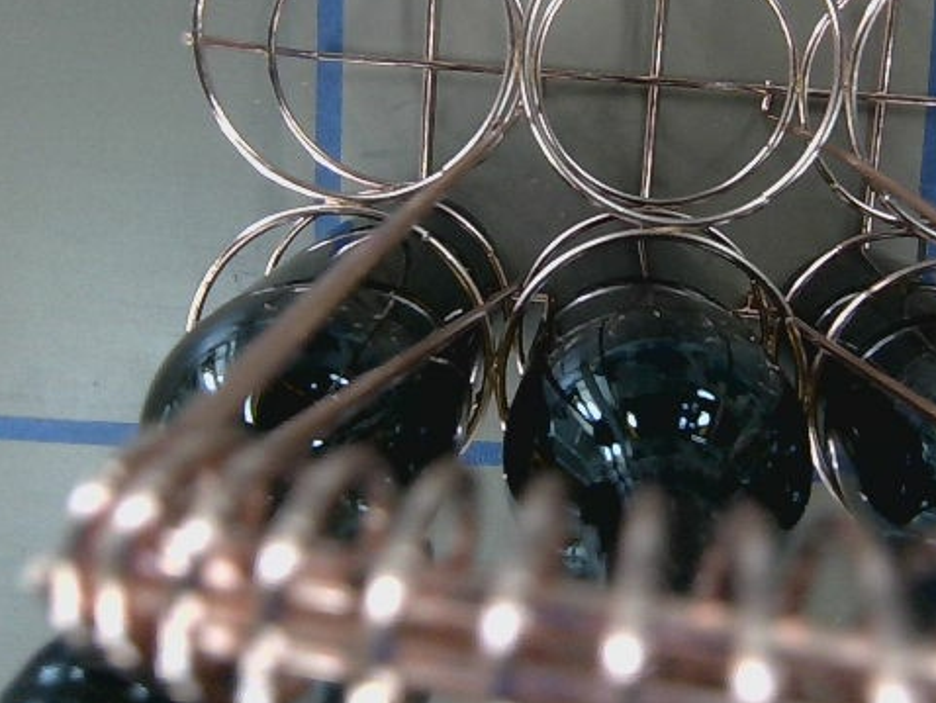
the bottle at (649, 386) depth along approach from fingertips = 31 millimeters
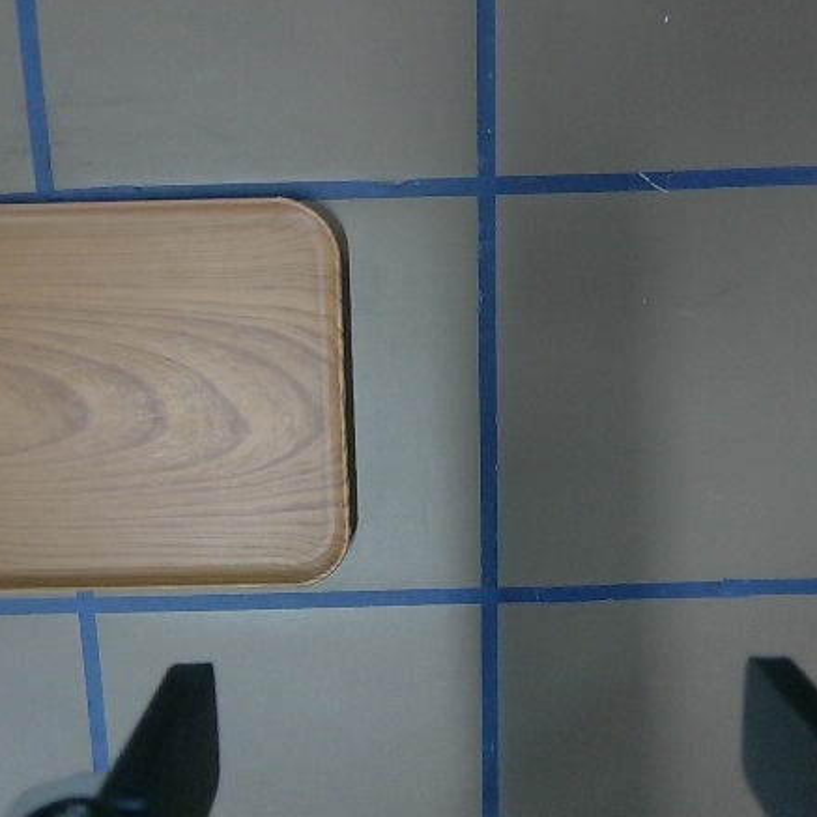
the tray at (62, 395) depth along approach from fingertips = 338 millimeters
